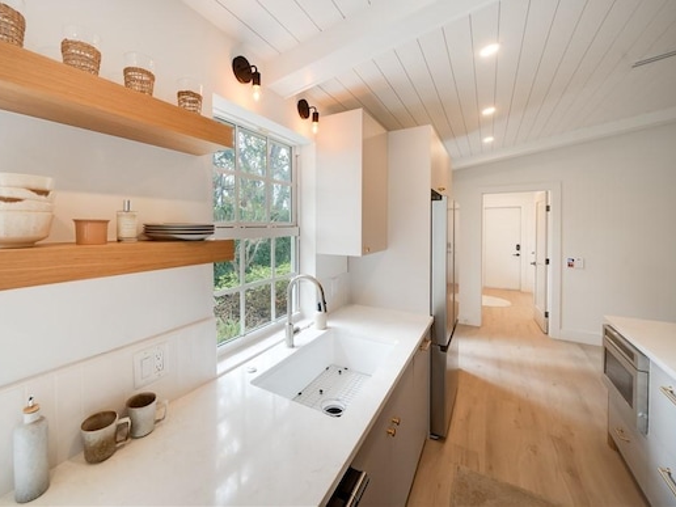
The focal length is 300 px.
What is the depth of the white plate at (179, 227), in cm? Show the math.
Opposite edges: (144, 227), (214, 227)
Real span ~ 21.4 cm
Span in pixels = 214 - 144 = 70 px
Depth = focal length * real span / span in pixels = 300 * 21.4 / 70 = 91.7 cm
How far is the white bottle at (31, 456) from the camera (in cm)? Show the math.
Opposite edges: (31, 396), (31, 501)
Real span ~ 24.6 cm
Span in pixels = 501 - 396 = 105 px
Depth = focal length * real span / span in pixels = 300 * 24.6 / 105 = 70.3 cm
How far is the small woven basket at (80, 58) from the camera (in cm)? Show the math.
Opposite edges: (60, 47), (101, 63)
Real span ~ 10.5 cm
Span in pixels = sqrt((101 - 60)**2 + (63 - 47)**2) = 44 px
Depth = focal length * real span / span in pixels = 300 * 10.5 / 44 = 71.6 cm
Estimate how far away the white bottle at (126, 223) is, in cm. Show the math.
Opposite edges: (126, 199), (128, 241)
Real span ~ 12.0 cm
Span in pixels = sqrt((128 - 126)**2 + (241 - 199)**2) = 42 px
Depth = focal length * real span / span in pixels = 300 * 12.0 / 42 = 85.7 cm
